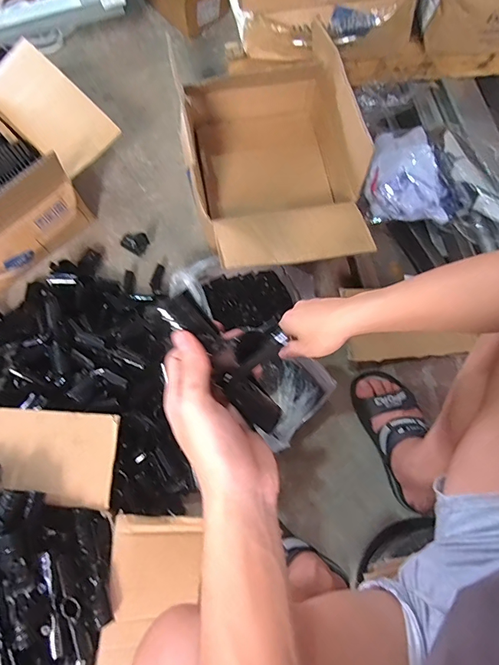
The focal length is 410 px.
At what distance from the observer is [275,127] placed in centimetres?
89.9

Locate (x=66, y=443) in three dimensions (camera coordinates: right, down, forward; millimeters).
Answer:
(-278, 168, 617)

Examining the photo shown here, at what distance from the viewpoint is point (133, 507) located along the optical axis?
618 mm

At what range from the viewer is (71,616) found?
0.52 meters

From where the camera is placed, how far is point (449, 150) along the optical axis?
2.565 feet

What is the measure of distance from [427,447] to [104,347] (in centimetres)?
53.1

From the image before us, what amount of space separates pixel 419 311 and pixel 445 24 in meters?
0.67

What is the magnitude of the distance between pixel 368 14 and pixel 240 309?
22.11 inches

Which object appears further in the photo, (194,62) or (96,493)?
(194,62)

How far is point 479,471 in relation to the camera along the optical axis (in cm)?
51.2

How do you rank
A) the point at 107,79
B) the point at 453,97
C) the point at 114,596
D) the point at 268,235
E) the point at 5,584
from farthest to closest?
the point at 107,79 > the point at 453,97 > the point at 268,235 > the point at 114,596 > the point at 5,584

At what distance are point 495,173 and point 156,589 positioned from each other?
0.91m

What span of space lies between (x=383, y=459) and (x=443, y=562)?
256 millimetres

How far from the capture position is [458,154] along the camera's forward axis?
0.78 metres

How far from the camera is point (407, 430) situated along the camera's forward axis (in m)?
0.69

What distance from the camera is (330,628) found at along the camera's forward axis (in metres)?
0.39

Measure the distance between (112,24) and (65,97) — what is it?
42.6 cm

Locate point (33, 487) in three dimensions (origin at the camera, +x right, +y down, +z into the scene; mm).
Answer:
(-312, 224, 587)

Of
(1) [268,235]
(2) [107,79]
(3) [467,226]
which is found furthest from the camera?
(2) [107,79]

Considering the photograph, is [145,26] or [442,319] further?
[145,26]

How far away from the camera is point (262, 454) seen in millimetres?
310

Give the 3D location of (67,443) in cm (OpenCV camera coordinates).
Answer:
(-27.6, 16.8, 61.7)

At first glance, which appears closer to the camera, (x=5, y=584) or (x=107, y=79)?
(x=5, y=584)
